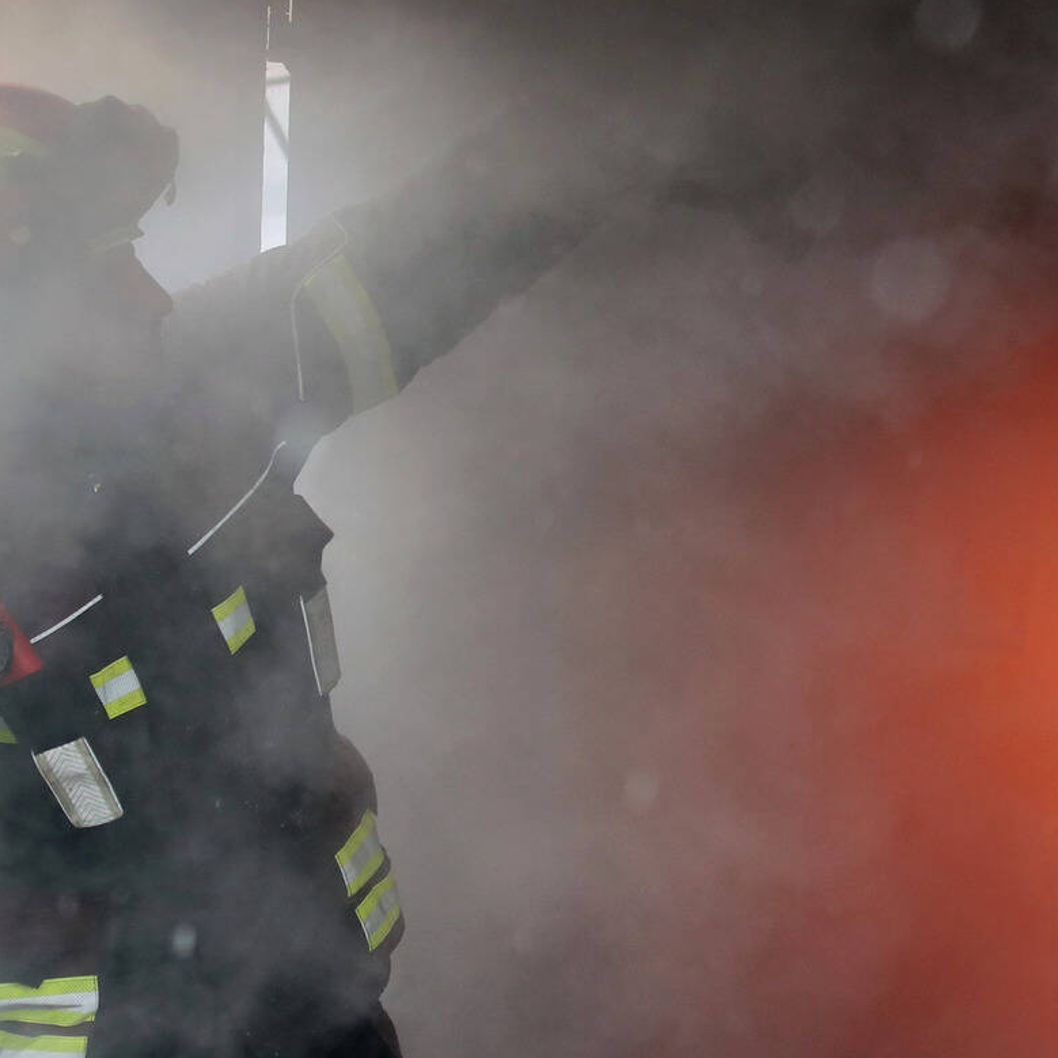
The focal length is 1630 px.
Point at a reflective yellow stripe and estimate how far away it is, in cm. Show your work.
Location: (353, 330)
Opposite edges: (325, 261), (383, 401)
Span in the image = √((383 - 325)² + (401 - 261)²) = 152 px
Actual span ≈ 16.2 cm
Distance = focal length · actual span / span in the image = 1630 · 16.2 / 152 = 173.7 cm
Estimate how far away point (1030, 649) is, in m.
2.051
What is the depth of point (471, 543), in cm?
204.6
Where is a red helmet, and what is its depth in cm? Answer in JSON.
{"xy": [30, 174], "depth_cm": 163.3}
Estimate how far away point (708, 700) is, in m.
2.059
